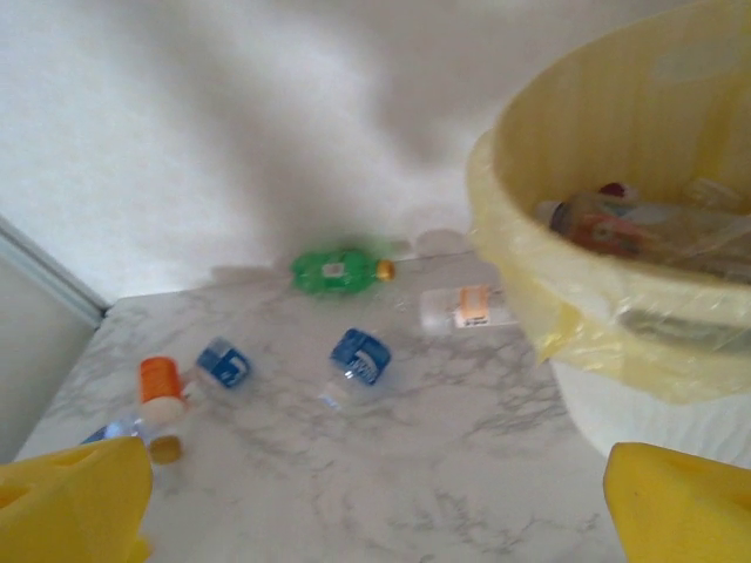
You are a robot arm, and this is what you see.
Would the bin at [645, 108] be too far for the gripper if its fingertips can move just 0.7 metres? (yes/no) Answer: no
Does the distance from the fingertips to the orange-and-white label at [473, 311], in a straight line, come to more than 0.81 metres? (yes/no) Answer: no
